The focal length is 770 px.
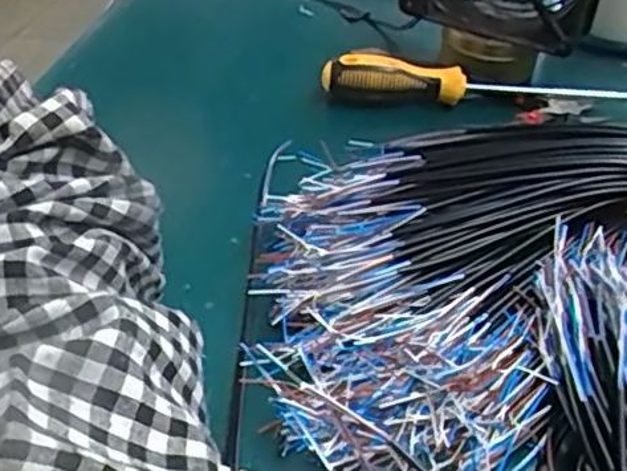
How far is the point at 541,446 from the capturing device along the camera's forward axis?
29.2cm

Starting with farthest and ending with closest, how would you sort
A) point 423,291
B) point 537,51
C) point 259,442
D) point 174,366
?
point 537,51
point 423,291
point 259,442
point 174,366

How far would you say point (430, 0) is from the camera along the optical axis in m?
0.51

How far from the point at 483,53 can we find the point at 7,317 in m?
0.36

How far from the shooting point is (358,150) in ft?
1.30

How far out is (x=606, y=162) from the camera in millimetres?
341

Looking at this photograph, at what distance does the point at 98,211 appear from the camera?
26.6cm

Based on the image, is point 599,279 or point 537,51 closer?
point 599,279

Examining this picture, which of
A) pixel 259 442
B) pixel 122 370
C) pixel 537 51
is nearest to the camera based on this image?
pixel 122 370

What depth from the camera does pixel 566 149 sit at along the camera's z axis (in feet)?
1.14

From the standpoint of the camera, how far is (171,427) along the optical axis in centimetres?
22.6

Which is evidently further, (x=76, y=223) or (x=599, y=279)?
(x=599, y=279)

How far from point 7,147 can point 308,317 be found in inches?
5.32

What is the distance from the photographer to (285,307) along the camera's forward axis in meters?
0.33

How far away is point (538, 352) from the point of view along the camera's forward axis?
299 millimetres

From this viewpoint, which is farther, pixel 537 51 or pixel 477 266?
pixel 537 51

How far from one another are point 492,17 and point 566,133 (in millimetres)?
187

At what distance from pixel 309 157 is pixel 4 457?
26.8cm

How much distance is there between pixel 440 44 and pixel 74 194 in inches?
12.89

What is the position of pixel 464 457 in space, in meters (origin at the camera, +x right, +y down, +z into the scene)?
(0.055, 0.081, 0.282)

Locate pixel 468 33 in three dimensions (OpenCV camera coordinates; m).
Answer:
(0.098, -0.128, 0.493)

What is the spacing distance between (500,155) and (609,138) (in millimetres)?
47

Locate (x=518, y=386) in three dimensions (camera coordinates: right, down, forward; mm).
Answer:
(78, 58, 295)
